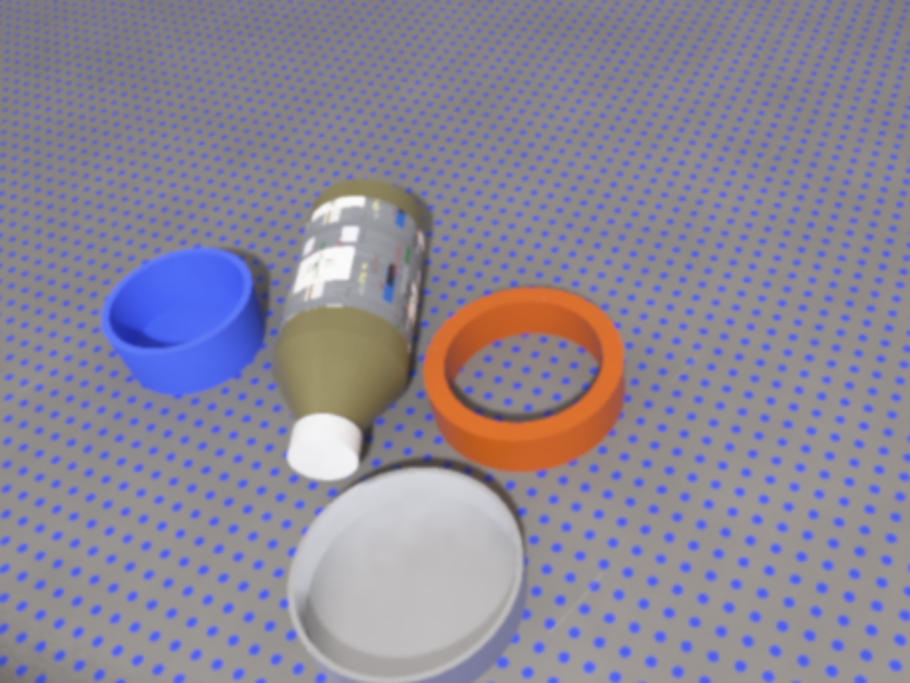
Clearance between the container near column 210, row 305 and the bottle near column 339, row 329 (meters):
0.023 m
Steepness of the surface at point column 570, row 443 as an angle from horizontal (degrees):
90 deg
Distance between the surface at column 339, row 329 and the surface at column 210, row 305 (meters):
0.139 m
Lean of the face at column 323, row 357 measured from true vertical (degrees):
59 deg
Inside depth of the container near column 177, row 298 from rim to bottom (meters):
0.030 m
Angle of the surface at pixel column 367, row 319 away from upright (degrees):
56 deg
